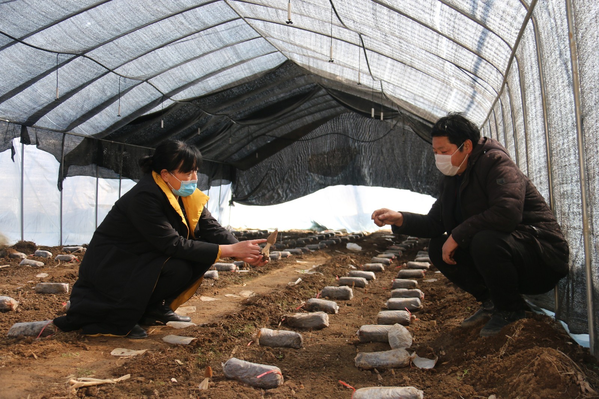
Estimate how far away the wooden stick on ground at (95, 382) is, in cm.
236.5
